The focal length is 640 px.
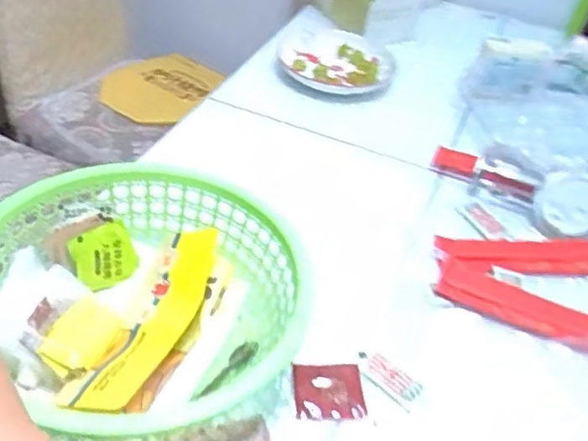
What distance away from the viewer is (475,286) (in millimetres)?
751

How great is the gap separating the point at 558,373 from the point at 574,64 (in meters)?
0.716

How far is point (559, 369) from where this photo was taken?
69.7 centimetres

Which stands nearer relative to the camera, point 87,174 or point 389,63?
point 87,174

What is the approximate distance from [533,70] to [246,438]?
88.4cm

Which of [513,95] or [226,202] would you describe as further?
[513,95]

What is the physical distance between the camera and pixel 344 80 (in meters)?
1.113

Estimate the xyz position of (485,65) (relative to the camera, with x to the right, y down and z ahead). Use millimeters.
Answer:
(326, -264, 1105)

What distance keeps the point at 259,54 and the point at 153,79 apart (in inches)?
18.92

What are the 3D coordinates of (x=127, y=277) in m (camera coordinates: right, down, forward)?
(-0.179, 0.062, 0.679)

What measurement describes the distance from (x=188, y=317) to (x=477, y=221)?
426 mm

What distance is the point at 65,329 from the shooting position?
0.603 meters

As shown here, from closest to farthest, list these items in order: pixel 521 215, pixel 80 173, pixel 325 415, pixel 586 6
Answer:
pixel 325 415, pixel 80 173, pixel 521 215, pixel 586 6

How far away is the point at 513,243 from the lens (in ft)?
2.711

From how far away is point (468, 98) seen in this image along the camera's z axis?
3.586ft

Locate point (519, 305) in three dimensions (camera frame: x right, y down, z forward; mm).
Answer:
(256, 97, 738)

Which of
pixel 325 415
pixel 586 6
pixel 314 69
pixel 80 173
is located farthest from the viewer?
pixel 586 6

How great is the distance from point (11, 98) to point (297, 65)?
2.381ft

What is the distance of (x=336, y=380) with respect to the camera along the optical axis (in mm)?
639

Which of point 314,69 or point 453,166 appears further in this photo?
point 314,69

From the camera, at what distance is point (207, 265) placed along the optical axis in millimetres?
662

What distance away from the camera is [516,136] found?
92.6 cm

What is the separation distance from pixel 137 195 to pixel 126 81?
1048mm
